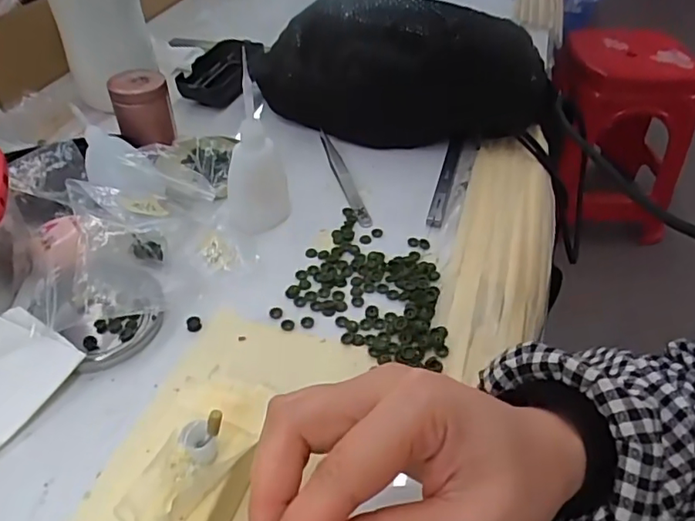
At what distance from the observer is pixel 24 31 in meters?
0.50

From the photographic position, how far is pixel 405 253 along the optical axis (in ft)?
1.27

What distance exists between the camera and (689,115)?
4.510 ft

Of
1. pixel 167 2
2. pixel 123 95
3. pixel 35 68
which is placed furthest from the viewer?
pixel 167 2

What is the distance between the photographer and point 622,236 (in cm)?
157.4

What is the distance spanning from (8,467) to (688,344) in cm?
38.7

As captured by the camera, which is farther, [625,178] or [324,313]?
[625,178]

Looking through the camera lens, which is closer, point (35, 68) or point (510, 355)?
point (510, 355)

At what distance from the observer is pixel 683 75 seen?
1360mm

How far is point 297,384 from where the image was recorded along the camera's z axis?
0.32 m

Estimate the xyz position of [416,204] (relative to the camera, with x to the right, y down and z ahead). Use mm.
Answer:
(53, -43, 427)

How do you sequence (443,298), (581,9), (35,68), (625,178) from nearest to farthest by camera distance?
(443,298) → (35,68) → (625,178) → (581,9)

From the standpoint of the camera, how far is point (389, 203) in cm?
43.1

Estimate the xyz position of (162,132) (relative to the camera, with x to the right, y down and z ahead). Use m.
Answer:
(-0.153, -0.106, 0.461)

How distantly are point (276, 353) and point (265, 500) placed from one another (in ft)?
0.48

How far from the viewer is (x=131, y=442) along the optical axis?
288mm

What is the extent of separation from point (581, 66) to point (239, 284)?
1.32 metres

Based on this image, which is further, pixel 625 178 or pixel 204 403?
pixel 625 178

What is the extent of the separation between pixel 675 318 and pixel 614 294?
17.1 cm

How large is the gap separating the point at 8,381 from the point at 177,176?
0.18m

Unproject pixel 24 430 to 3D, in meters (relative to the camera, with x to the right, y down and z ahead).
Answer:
(-0.167, 0.088, 0.290)

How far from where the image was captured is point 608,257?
1.60 meters

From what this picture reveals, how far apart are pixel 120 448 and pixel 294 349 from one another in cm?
10.5
